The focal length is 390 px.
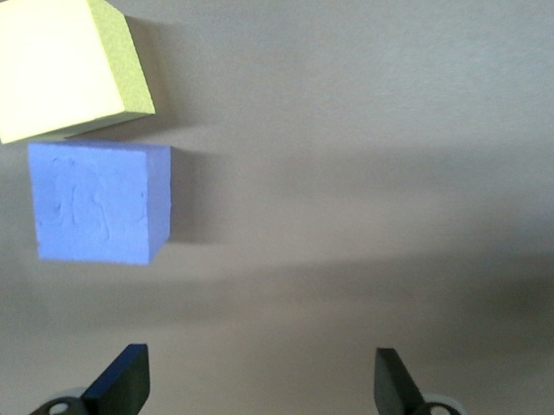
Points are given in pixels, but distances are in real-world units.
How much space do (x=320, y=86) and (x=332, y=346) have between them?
7.51 inches

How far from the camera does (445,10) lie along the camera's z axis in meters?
0.244

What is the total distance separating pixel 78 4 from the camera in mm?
181

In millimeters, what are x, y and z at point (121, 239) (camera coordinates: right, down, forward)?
(-83, 17, 206)

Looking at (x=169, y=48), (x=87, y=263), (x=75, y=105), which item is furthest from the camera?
(x=87, y=263)

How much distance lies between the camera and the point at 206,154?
25.7cm

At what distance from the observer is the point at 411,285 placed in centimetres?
28.4

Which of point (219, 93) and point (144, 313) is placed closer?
point (219, 93)

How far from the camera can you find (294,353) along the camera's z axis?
0.292 metres

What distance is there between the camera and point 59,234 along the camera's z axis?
0.203m

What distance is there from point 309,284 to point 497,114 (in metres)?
0.176

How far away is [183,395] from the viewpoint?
296 millimetres

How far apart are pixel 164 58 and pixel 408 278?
227 mm

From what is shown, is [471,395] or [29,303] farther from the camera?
[471,395]

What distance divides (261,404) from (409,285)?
0.495 ft

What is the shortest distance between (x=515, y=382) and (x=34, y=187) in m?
0.376

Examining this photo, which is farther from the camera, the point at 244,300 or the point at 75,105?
the point at 244,300

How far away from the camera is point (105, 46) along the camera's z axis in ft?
0.623

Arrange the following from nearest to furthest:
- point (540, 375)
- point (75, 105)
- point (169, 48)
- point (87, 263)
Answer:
1. point (75, 105)
2. point (169, 48)
3. point (87, 263)
4. point (540, 375)

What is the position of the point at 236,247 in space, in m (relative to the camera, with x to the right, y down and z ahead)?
(-0.029, 0.028, 0.271)

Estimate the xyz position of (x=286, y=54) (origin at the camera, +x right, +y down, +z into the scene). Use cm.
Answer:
(0.6, -9.6, 24.6)

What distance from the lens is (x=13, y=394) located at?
289mm

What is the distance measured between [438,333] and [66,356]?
28.4cm
